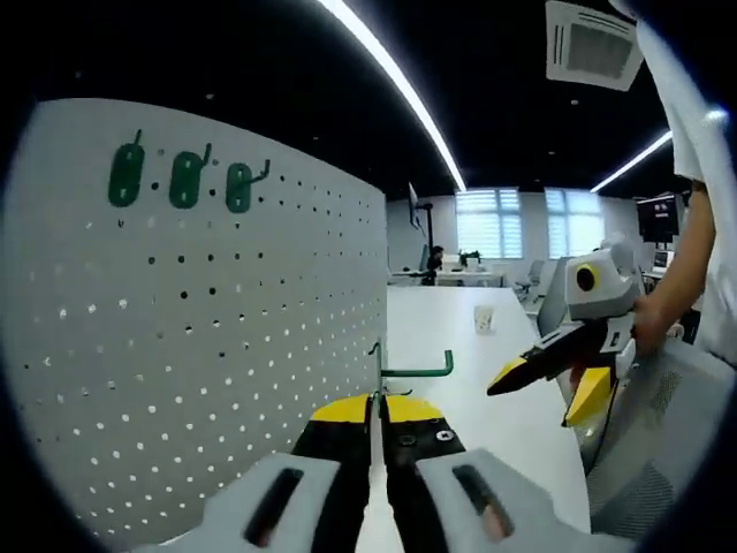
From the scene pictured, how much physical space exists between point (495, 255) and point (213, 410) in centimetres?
597.5

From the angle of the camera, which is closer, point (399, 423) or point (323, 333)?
point (399, 423)

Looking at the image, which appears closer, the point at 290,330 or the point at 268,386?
the point at 268,386

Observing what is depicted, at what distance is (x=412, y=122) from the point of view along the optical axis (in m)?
2.74

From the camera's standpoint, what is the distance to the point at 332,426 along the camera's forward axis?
77 millimetres

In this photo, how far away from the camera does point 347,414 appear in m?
0.09

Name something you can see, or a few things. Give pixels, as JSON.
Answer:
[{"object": "green hook", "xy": [417, 372]}]

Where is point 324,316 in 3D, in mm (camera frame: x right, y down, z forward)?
(-58, 42, 288)

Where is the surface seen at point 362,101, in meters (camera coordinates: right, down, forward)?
(-0.112, -2.051, 2.241)

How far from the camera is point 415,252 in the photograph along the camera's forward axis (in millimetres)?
5301

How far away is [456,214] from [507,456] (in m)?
5.81

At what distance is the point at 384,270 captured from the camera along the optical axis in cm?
43.8

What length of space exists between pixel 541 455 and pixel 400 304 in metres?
1.08

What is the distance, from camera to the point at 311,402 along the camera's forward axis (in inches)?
10.34

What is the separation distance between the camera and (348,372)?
0.34 metres

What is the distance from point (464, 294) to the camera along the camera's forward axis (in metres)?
1.49

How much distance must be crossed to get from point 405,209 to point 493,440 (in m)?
5.50

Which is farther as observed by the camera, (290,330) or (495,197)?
(495,197)
